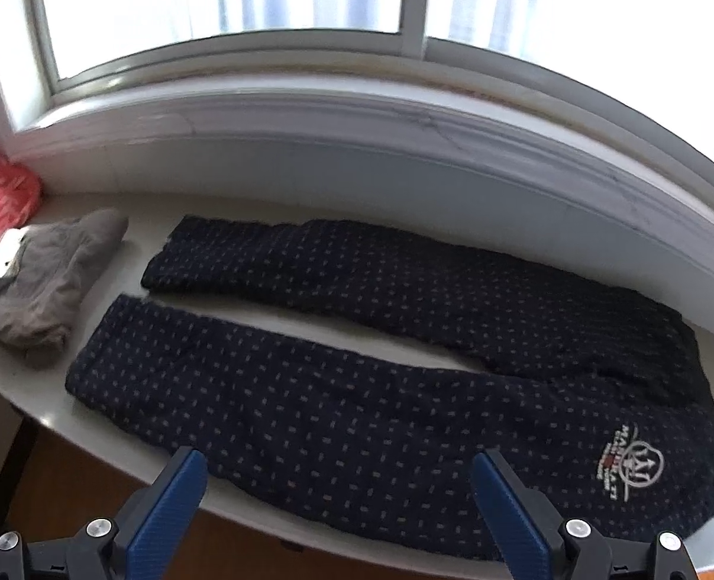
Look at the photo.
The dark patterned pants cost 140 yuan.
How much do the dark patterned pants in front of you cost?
140 yuan

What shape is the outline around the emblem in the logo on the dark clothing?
Oval

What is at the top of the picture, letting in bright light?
A window

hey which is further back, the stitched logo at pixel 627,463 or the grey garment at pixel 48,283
the grey garment

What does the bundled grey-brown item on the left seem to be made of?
Fabric

